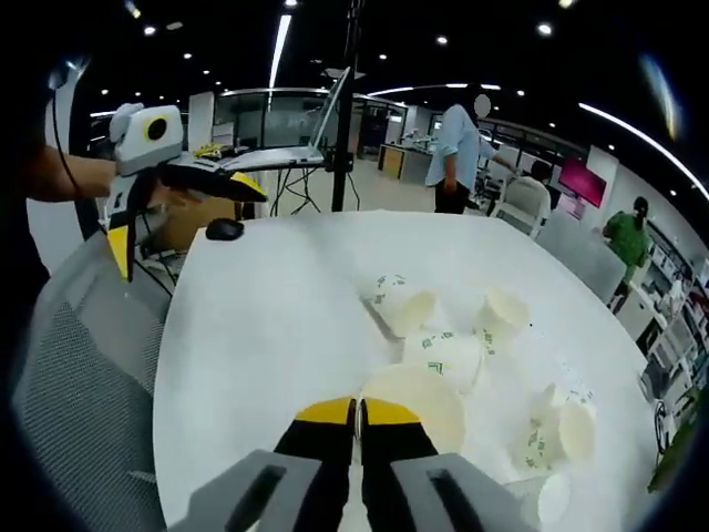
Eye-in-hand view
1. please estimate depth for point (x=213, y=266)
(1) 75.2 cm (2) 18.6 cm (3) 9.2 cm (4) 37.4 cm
4
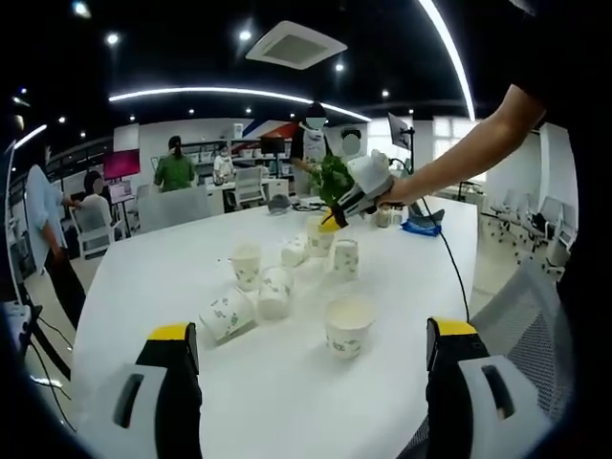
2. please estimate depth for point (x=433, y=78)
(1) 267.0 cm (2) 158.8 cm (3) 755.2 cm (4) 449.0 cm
1
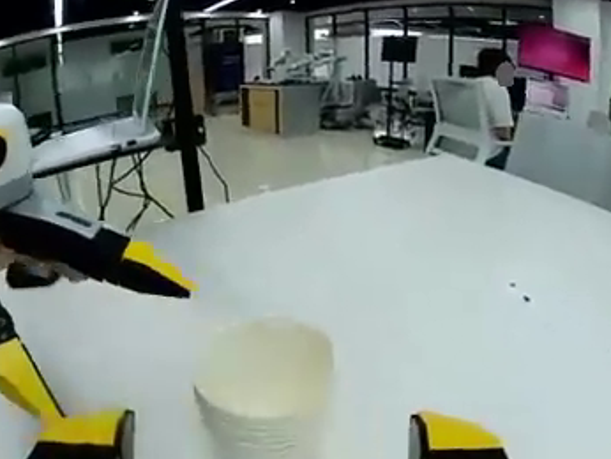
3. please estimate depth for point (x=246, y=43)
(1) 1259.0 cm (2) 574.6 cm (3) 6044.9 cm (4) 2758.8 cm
2
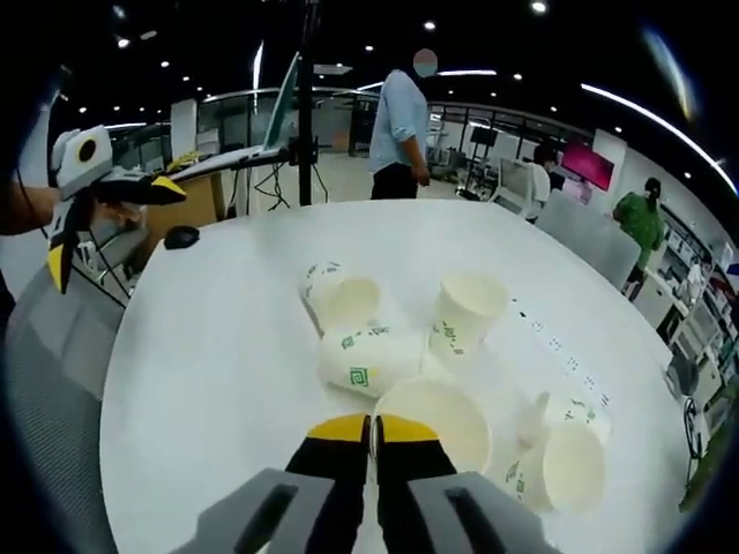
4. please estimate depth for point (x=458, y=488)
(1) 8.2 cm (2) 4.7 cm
2
